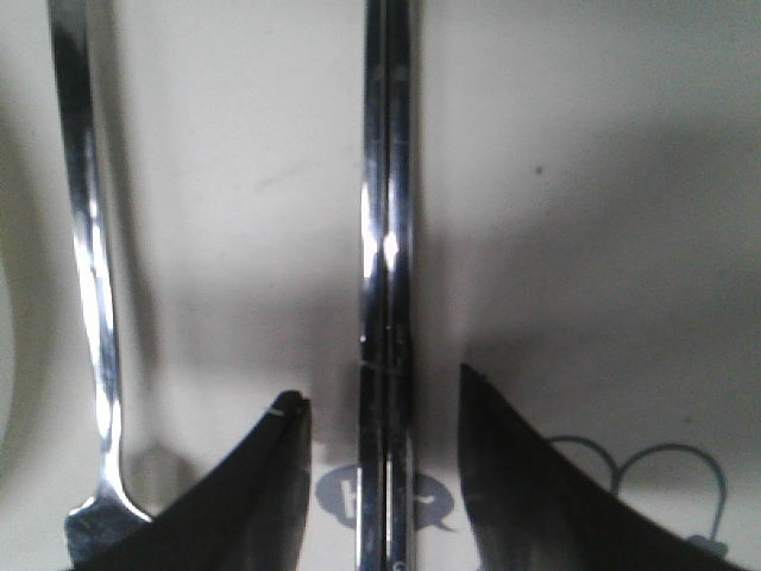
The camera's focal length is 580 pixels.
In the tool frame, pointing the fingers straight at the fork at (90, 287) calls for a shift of 2.6 in left and 0.9 in up.
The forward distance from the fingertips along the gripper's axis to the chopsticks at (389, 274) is 0.6 in.
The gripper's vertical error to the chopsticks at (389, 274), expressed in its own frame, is 1.1 in up.
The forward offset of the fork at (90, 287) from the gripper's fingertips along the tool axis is 0.8 in.
